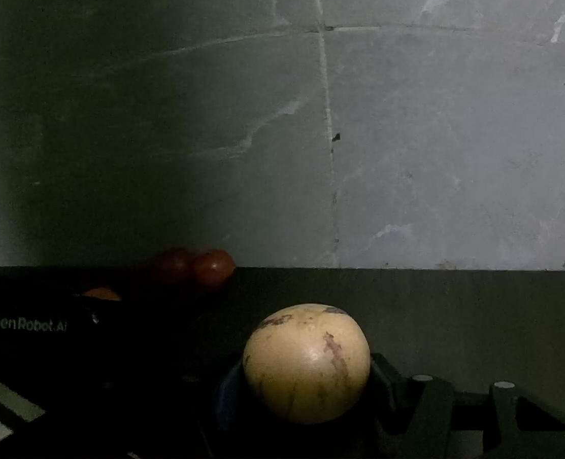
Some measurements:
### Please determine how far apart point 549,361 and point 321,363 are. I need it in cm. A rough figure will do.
14 cm

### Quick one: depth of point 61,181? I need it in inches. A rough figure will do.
9 in

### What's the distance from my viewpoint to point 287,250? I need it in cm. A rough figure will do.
22 cm

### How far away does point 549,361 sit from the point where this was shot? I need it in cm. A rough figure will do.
16 cm

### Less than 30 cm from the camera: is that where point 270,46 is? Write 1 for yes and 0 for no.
1

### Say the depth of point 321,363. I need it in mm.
117 mm

